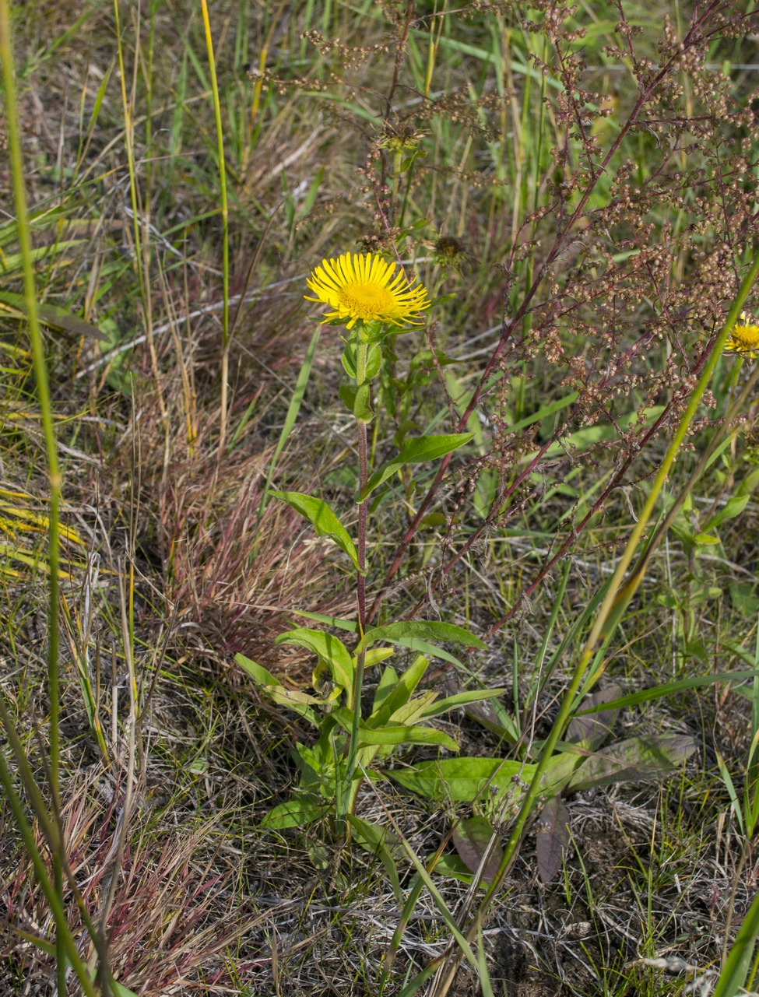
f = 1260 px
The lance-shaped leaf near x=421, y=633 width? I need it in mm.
9mm
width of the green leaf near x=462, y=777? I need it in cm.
1.5cm
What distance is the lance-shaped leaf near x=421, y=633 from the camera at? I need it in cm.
41.5cm
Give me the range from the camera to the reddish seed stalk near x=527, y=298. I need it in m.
0.433m
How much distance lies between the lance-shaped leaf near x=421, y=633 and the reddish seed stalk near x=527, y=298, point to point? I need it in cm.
12.1cm
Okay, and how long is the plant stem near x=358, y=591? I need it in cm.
15.8cm
